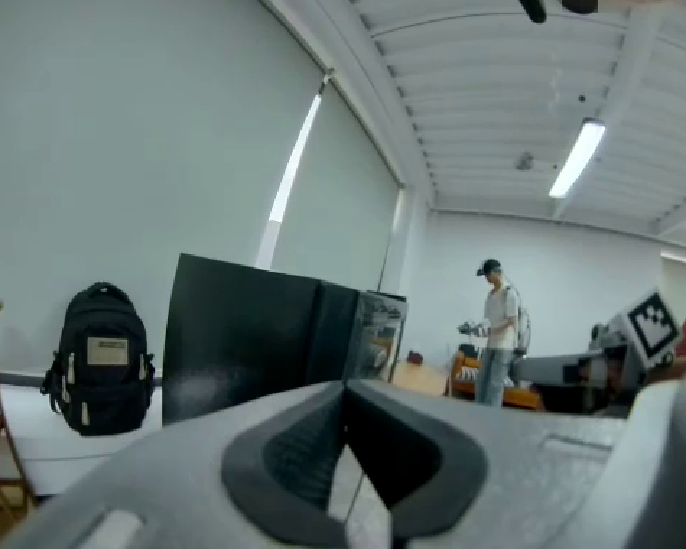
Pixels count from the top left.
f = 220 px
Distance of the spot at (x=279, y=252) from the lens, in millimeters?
The camera is 1285 millimeters from the spot at (x=279, y=252).

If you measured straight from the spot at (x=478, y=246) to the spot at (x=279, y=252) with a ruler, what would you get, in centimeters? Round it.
My estimate is 317 centimeters.

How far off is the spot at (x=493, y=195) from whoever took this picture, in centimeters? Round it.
Roughly 292 centimeters.

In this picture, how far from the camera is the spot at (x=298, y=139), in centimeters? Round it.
125 centimeters, roughly.

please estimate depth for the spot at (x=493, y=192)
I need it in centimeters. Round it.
285 centimeters, roughly.

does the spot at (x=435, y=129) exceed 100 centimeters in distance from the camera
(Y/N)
Y.

